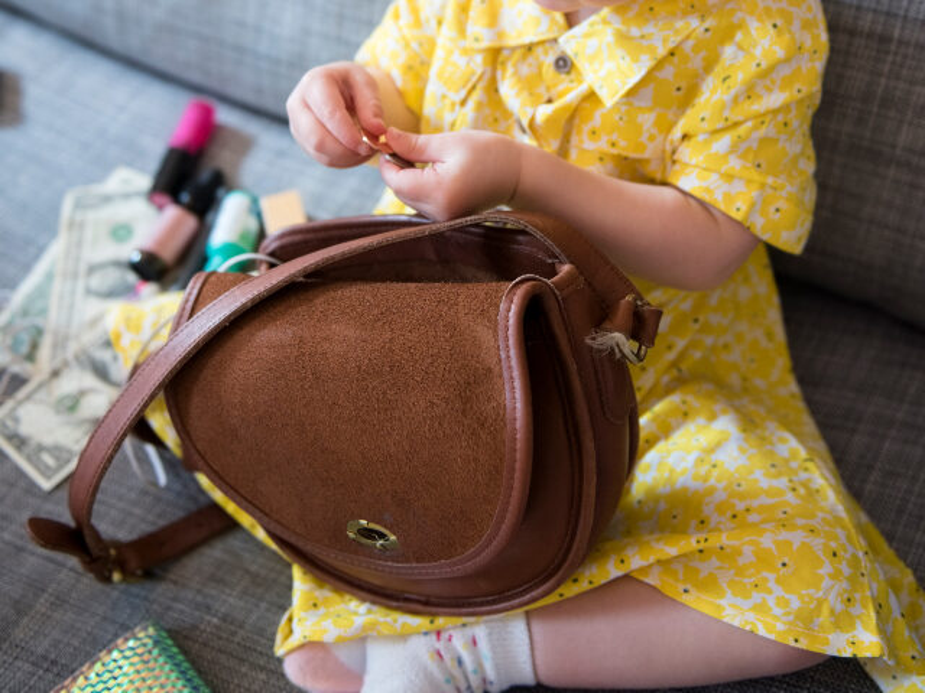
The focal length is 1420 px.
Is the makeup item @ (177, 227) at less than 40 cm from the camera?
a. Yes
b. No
b. No
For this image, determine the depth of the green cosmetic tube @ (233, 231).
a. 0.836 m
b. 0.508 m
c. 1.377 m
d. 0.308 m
a. 0.836 m
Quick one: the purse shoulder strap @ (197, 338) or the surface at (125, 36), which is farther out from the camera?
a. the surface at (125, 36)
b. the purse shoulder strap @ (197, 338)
a. the surface at (125, 36)
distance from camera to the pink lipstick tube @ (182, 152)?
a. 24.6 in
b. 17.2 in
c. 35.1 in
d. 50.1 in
c. 35.1 in
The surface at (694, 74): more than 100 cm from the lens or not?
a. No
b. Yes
a. No
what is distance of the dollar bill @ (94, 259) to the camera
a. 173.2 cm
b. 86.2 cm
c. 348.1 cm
b. 86.2 cm
